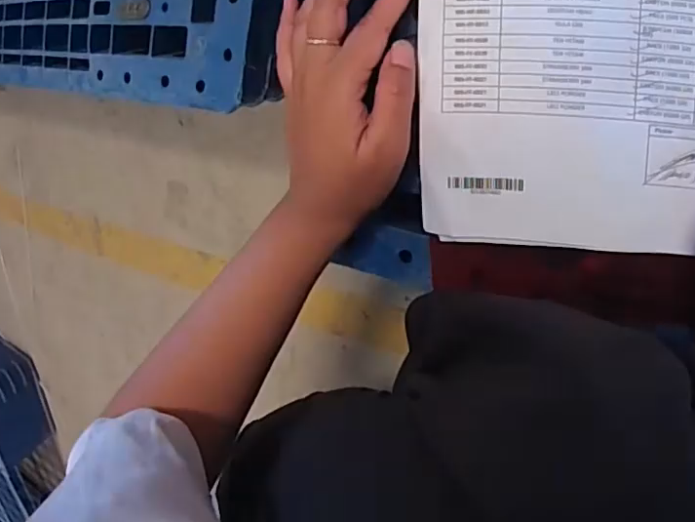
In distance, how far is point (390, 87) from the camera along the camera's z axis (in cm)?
29.8

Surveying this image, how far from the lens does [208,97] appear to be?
1.361ft

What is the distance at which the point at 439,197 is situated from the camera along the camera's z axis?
0.34 metres

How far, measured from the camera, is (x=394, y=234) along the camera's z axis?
14.59 inches

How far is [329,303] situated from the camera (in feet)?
2.06

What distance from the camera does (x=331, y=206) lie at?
0.33 meters

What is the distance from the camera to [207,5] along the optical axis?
390 mm

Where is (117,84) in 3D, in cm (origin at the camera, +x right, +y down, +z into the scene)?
(-20.1, -14.0, 45.9)

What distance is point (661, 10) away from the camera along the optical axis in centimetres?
24.7

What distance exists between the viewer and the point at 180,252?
2.291 feet
